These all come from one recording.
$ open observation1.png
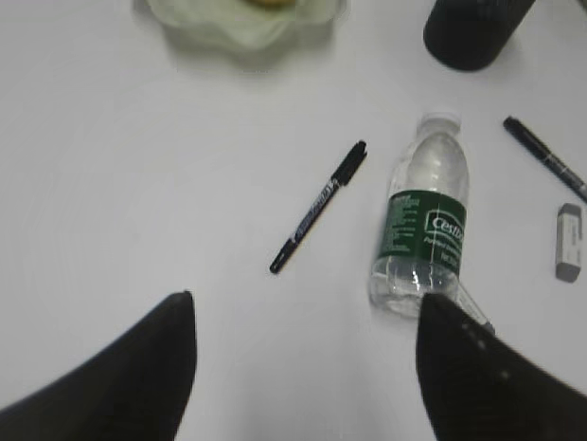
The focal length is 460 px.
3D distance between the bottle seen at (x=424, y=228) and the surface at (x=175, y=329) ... 254mm.
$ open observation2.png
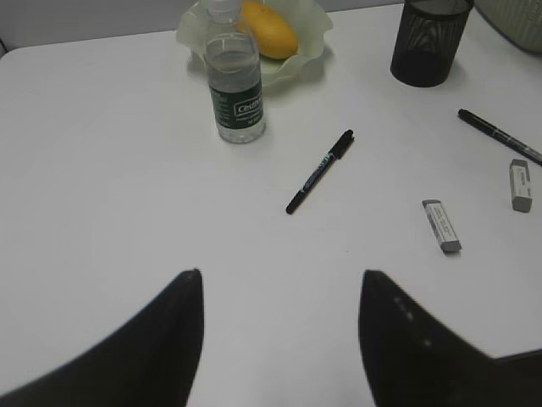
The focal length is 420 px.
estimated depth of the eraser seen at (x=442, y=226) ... 410mm.
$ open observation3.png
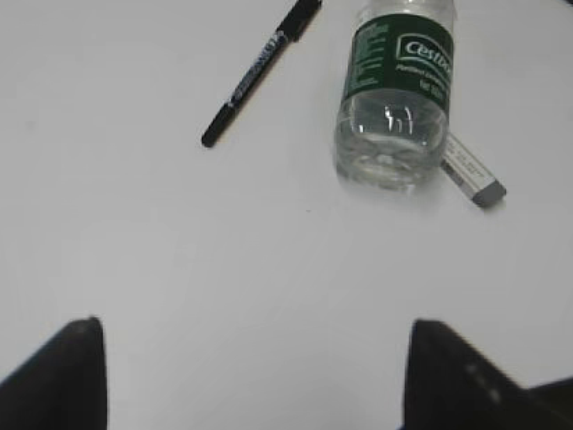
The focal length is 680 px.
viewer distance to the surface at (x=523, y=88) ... 439mm.
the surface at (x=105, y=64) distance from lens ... 421mm.
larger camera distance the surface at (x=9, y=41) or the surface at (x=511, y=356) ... The surface at (x=9, y=41).
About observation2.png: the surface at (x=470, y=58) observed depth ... 607mm.
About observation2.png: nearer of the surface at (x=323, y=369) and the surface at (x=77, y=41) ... The surface at (x=323, y=369).
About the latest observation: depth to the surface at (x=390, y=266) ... 375mm.
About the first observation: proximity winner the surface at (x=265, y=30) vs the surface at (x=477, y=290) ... The surface at (x=477, y=290).
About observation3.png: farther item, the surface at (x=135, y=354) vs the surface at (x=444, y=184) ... The surface at (x=444, y=184).
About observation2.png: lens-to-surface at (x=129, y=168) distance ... 485mm.
